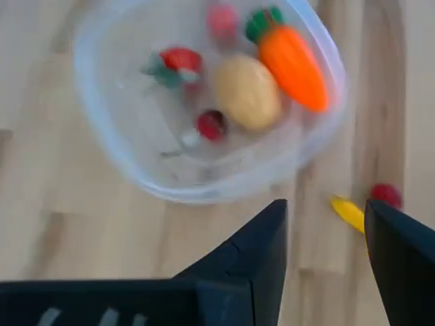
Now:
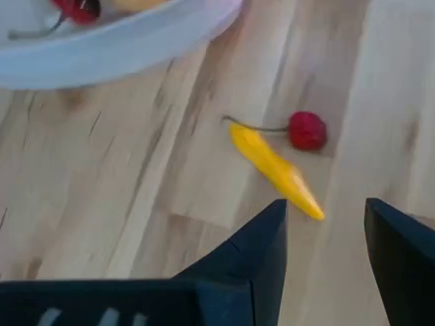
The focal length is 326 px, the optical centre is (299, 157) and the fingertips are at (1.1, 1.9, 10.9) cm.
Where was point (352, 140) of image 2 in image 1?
[412, 197]
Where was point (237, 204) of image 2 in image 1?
[344, 255]
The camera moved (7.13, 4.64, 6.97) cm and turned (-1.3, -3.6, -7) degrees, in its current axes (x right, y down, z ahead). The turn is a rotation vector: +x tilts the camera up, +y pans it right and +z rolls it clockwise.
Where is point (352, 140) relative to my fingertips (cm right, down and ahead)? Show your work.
In image 1: (412, 197)
Lens distortion: small
Corrected for the turn = (412, 197) rotated by (1.3, 3.6, 7) degrees = (430, 205)
Parallax in x = 430 - 352 = 78 px
Pixels from centre = 430 - 299 = 131 px
Depth = (focal length * move right - pixels from centre * move ahead) / parallax = (326 * 7.13 - 131 * 6.97) / 78 = (2324.38 - 913.07) / 78 = 1411.31 / 78 = 18.1 cm
Right of the camera = (x - centre x) * depth / focal length = (352 - 299) * 18.1 / 326 = 2.9 cm
Down from the camera = (y - centre y) * depth / focal length = (140 - 157) * 18.1 / 326 = -0.9 cm
Offset = (right, down, depth) - fingertips = (2.9, -0.9, 18.1) - (1.1, 1.9, 10.9) = (1.8, -2.8, 7.2) cm
Would closing now pinch that exact spot? no
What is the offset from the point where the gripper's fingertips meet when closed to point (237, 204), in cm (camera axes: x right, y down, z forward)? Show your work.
In image 1: (344, 255)
Lens distortion: small
Corrected for the turn = (344, 255) rotated by (1.3, 3.6, 7) degrees = (353, 254)
Parallax in x = 353 - 237 = 116 px
Pixels from centre = 353 - 299 = 54 px
Depth = (focal length * move right - pixels from centre * move ahead) / parallax = (326 * 7.13 - 54 * 6.97) / 116 = (2324.38 - 376.38) / 116 = 1948 / 116 = 16.8 cm
Right of the camera = (x - centre x) * depth / focal length = (237 - 299) * 16.8 / 326 = -3.2 cm
Down from the camera = (y - centre y) * depth / focal length = (204 - 157) * 16.8 / 326 = 2.4 cm
Offset = (right, down, depth) - fingertips = (-3.2, 2.4, 16.8) - (1.1, 1.9, 10.9) = (-4.3, 0.5, 5.9) cm
Would closing now pinch that exact spot? no
